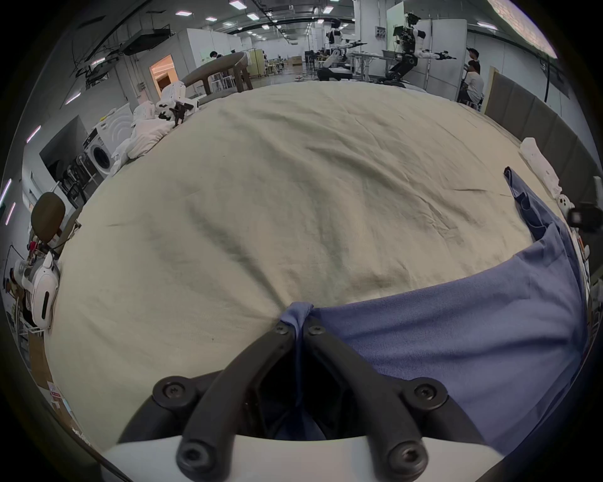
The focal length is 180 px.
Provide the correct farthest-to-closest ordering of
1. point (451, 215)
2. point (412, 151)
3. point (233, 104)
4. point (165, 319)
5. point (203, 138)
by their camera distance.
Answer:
point (233, 104) > point (203, 138) > point (412, 151) > point (451, 215) > point (165, 319)

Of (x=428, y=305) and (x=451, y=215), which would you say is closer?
(x=428, y=305)

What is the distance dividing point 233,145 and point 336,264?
0.228 metres

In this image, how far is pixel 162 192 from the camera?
0.619 feet

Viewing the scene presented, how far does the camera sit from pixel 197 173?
19.5 cm

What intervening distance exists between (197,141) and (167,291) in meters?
0.300

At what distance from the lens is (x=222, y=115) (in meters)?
0.352

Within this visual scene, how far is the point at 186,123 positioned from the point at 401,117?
605mm

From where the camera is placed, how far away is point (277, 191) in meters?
0.156

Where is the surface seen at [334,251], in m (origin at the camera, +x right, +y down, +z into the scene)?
(0.022, 0.007, 0.118)

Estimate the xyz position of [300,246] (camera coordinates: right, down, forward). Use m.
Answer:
(-0.001, 0.004, 0.123)

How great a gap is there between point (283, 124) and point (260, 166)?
0.412 feet

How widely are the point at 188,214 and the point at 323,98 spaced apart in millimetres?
411

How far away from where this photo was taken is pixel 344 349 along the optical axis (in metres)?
0.072

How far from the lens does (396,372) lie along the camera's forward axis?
75mm

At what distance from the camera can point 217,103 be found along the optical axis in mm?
516

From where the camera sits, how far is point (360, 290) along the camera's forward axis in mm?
103

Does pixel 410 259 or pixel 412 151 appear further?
pixel 412 151

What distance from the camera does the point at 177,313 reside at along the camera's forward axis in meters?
0.102

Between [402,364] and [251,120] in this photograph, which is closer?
[402,364]

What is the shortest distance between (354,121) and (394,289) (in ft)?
0.876

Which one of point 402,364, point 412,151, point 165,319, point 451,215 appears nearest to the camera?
point 402,364

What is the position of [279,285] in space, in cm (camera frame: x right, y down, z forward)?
(-1.4, 2.8, 10.9)
